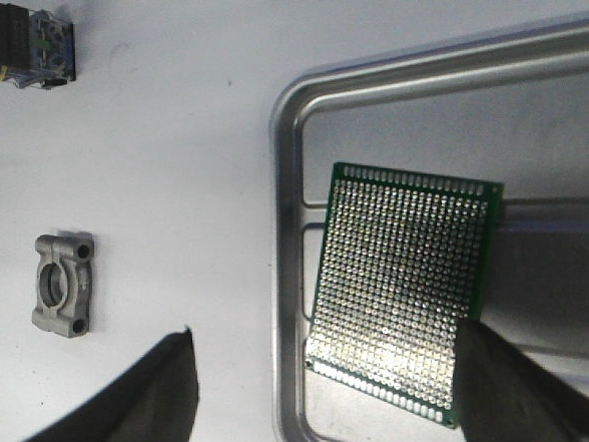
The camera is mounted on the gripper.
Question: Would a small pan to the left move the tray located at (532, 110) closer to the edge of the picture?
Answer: Yes.

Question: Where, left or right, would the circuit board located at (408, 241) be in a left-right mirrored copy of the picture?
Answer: Left.

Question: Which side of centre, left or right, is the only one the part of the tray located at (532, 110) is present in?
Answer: Right.

